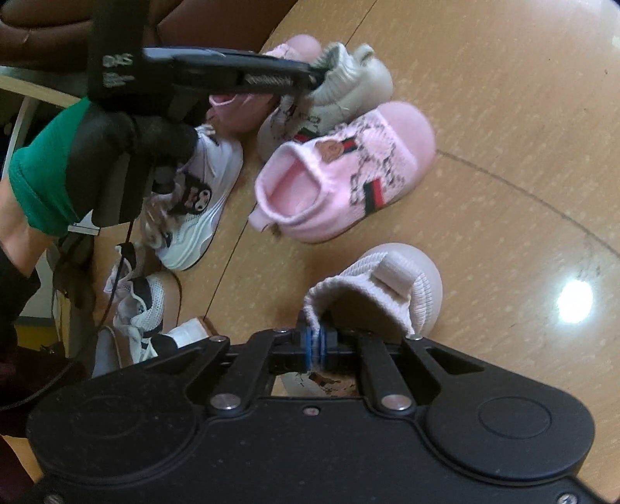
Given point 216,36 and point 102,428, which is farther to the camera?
point 216,36

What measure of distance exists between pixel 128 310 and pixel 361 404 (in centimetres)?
33.3

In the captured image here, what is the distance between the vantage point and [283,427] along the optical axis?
0.050m

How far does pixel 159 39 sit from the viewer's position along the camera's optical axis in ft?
0.696

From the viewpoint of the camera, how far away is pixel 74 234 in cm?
54.6

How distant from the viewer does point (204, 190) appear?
0.858 ft

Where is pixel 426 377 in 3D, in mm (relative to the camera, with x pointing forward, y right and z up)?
(68, 30, -32)

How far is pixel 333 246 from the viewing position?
231 millimetres

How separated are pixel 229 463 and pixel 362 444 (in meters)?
0.024

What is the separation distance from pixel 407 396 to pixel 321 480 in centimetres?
3.0

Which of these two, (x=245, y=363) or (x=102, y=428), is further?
(x=245, y=363)

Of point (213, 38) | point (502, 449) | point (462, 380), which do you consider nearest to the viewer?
point (502, 449)

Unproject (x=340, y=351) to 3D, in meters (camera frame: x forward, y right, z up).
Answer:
(0.094, 0.009, -0.032)

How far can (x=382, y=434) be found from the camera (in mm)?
48

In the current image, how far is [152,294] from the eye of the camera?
0.291 metres

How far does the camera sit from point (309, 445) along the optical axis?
45 millimetres

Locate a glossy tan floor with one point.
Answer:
(503, 97)

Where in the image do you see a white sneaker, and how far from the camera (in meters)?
(197, 202), 0.263 meters

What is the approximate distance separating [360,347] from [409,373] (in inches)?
0.69
